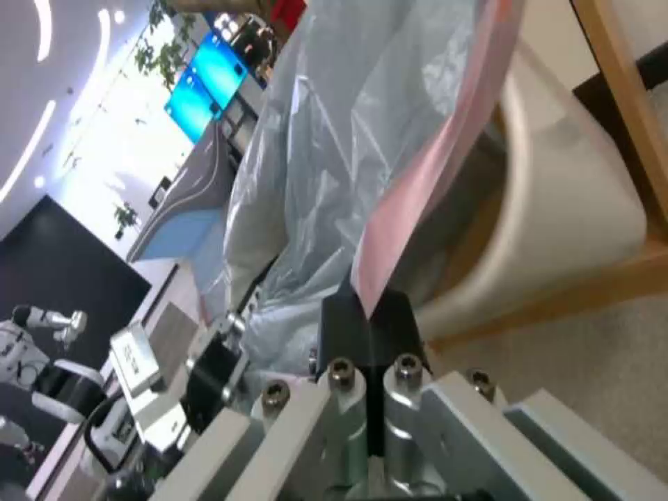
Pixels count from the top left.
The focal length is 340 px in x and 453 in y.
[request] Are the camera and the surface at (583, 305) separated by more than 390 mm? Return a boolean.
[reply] True
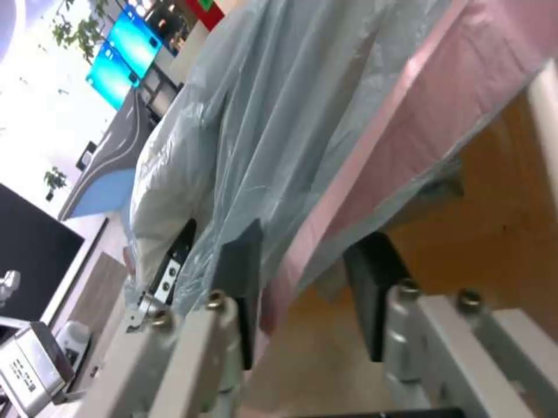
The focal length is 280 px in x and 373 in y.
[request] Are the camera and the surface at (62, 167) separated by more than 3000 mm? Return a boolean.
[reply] True
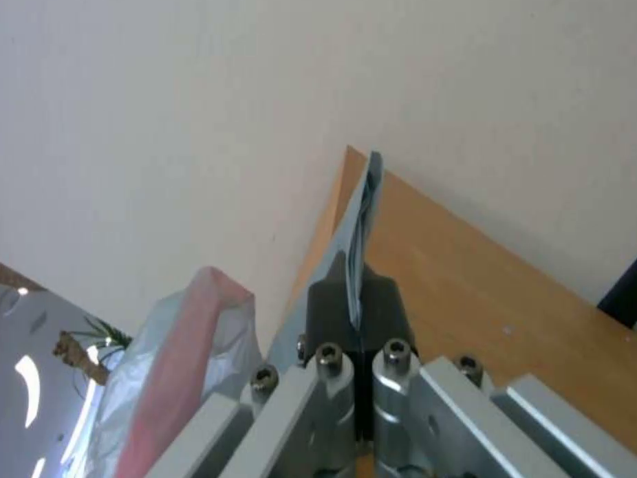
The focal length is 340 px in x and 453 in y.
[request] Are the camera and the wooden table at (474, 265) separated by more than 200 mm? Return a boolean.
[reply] True
